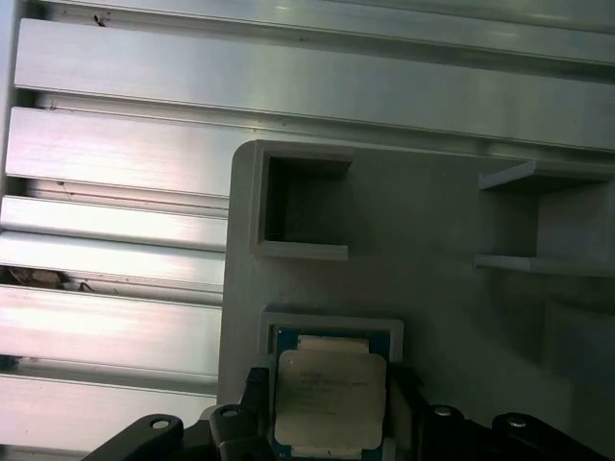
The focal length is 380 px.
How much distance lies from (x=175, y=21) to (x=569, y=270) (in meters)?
0.186

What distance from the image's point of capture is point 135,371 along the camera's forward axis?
0.552ft

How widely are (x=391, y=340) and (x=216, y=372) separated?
0.077 m

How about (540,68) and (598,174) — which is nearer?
(598,174)

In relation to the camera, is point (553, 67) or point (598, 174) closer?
point (598, 174)

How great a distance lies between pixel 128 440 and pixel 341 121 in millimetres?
140

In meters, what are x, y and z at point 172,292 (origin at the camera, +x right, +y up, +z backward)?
(-0.059, -0.025, -0.169)

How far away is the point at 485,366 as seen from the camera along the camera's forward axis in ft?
0.538

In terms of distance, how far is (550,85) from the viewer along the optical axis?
0.170 metres

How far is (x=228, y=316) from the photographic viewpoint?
162 millimetres

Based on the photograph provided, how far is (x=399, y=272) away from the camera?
0.163m

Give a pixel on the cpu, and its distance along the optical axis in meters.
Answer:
(330, 393), 0.148 meters

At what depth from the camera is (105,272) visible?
0.168m

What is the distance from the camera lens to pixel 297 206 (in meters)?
0.163

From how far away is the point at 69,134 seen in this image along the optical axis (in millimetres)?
167

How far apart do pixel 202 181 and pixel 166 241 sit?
31 millimetres

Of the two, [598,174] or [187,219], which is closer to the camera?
[598,174]

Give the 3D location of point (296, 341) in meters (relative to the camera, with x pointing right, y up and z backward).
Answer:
(-0.004, -0.042, -0.151)
